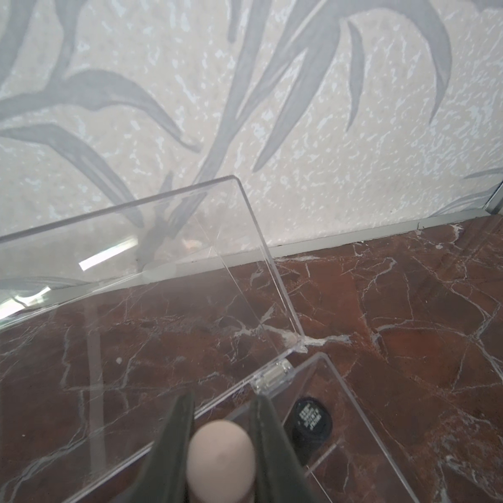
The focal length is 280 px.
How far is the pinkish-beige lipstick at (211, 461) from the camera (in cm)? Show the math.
Physical size ≈ 1.7 cm
Edge pixels: (187, 461), (255, 461)
Size in the image = 255 - 187 = 68 px
Depth = focal length * physical size / size in the image = 280 * 1.7 / 68 = 7.0 cm
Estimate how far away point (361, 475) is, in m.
0.192
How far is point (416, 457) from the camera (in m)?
0.202
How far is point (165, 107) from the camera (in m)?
0.245
